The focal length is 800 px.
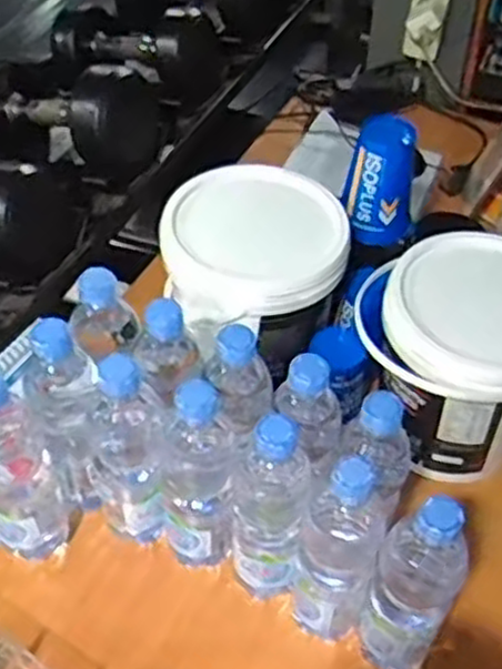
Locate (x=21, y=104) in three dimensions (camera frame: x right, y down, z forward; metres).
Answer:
(-0.329, -0.332, 1.189)

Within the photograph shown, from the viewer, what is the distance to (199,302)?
81.4 cm

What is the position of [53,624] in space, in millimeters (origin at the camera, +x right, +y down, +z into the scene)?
(-184, 272, 753)

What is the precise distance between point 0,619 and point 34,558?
0.063 metres

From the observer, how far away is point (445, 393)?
723 mm

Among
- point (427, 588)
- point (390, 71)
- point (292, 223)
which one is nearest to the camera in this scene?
point (427, 588)

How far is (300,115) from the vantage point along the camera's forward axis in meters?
1.382

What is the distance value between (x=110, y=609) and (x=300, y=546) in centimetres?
20.1

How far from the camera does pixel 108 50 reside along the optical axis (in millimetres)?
1308

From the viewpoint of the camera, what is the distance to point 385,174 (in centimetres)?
85.1

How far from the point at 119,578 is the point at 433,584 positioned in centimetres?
33.3

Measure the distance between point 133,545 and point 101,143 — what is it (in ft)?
1.820

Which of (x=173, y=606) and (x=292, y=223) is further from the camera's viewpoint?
(x=292, y=223)

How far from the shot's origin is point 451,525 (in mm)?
541

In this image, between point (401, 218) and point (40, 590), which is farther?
point (401, 218)

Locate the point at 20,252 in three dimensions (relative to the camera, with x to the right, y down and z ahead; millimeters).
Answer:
(-277, -99, 989)

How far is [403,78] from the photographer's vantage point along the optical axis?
1.520 meters

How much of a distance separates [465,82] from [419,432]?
1.006 metres

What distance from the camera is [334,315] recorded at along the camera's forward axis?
3.027 ft

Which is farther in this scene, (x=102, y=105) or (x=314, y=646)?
(x=102, y=105)

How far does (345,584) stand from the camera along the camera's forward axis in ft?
2.242

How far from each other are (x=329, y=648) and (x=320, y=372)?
27.0 cm

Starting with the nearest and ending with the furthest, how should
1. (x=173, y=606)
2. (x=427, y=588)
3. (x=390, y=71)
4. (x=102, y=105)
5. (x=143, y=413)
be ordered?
(x=427, y=588) → (x=143, y=413) → (x=173, y=606) → (x=102, y=105) → (x=390, y=71)
